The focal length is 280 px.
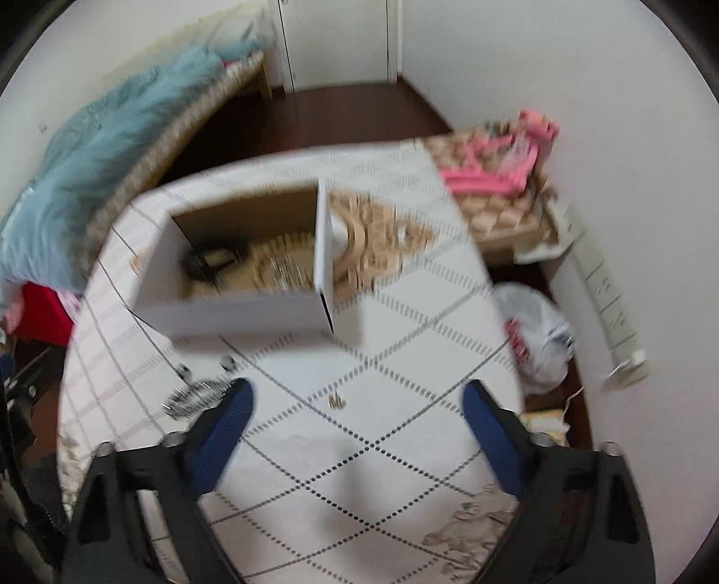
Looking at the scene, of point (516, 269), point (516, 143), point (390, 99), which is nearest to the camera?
point (516, 143)

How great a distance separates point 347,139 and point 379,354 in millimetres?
1349

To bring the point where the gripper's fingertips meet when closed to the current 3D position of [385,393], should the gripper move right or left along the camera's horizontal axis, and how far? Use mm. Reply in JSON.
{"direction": "right", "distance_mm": 22}

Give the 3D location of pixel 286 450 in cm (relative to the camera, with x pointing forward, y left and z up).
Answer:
(19.4, 5.6, -11.5)

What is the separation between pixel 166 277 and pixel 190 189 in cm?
23.0

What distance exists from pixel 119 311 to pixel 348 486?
346 mm

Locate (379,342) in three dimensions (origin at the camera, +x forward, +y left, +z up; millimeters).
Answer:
(236, -20, -31)

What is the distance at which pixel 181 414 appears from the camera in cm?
20.7

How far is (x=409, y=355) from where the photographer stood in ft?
0.751

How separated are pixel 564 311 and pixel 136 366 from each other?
89.6cm

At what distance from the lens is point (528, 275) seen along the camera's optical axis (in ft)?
2.356

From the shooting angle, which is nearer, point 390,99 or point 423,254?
point 423,254

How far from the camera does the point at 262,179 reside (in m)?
0.363

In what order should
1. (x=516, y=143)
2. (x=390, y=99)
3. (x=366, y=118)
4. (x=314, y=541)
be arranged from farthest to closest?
(x=390, y=99) > (x=366, y=118) > (x=516, y=143) > (x=314, y=541)

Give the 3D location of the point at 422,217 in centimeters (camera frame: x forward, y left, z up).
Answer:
(30.6, -7.6, 10.3)

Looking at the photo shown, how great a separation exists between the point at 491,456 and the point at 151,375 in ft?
0.995

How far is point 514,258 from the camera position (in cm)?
60.5

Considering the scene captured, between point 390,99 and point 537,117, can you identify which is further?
point 390,99

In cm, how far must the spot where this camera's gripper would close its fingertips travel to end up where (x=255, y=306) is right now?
10.5

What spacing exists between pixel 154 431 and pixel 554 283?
0.899 m

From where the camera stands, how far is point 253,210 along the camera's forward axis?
10.09 inches

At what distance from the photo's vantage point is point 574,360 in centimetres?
56.0

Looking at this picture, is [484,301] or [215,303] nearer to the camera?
[215,303]

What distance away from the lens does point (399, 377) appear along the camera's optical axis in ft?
0.723

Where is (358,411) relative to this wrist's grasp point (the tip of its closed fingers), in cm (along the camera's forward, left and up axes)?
(7.9, 0.0, -4.7)

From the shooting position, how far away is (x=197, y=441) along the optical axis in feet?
0.212

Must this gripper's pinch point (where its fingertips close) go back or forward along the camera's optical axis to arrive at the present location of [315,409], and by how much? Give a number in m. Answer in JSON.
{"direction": "forward", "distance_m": 0.081}
